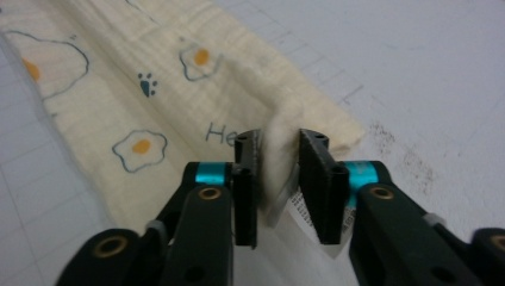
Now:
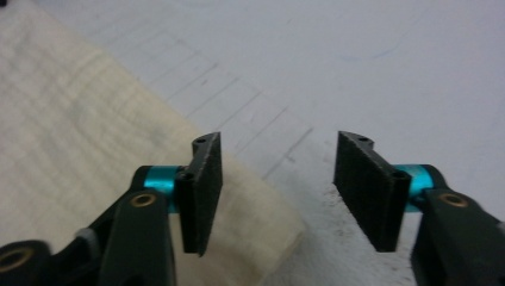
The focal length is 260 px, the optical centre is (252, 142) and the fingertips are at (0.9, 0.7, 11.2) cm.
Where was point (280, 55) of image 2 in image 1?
[339, 34]
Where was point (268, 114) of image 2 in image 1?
[330, 71]
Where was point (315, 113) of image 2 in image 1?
[364, 77]
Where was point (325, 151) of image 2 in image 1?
[371, 102]
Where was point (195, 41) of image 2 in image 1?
[273, 13]
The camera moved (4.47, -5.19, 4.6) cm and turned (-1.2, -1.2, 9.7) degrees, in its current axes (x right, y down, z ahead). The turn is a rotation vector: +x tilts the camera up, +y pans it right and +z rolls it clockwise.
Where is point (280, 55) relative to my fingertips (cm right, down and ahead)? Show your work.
Same point in image 1: (339, 34)
Lens distortion: small
Without the rotation = (339, 34) rotated by (1.2, 1.2, -9.7) degrees = (326, 13)
Parallax in x = 326 − 280 = 46 px
Pixels from centre = 326 − 252 = 74 px
Depth = (focal length × move right − pixels from centre × move ahead) / parallax = (260 × 4.47 − 74 × 4.6) / 46 = (1162.2 − 340.4) / 46 = 821.8 / 46 = 17.9 cm
Right of the camera = (x − centre x) × depth / focal length = (280 − 252) × 17.9 / 260 = 1.9 cm
Down from the camera = (y − centre y) × depth / focal length = (55 − 142) × 17.9 / 260 = -6.0 cm
From the fingertips = (right, down, depth) − fingertips = (1.9, -6.0, 17.9) − (0.9, 0.7, 11.2) = (1.0, -6.7, 6.7) cm
Between the fingers? no
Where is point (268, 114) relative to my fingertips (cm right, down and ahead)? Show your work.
Same point in image 1: (330, 71)
Lens distortion: small
Without the rotation = (330, 71) rotated by (1.2, 1.2, -9.7) degrees = (323, 52)
Parallax in y = 52 − 114 = -62 px
Pixels from centre = 52 − 142 = -90 px
Depth = (focal length × move down − pixels from centre × move ahead) / parallax = (260 × (-5.19) − (-90) × 4.6) / (-62) = (-1349.4 − (-414)) / (-62) = -935.4 / (-62) = 15.1 cm
Right of the camera = (x − centre x) × depth / focal length = (268 − 252) × 15.1 / 260 = 0.9 cm
Down from the camera = (y − centre y) × depth / focal length = (114 − 142) × 15.1 / 260 = -1.6 cm
From the fingertips = (right, down, depth) − fingertips = (0.9, -1.6, 15.1) − (0.9, 0.7, 11.2) = (0.0, -2.3, 3.9) cm
Between the fingers? no
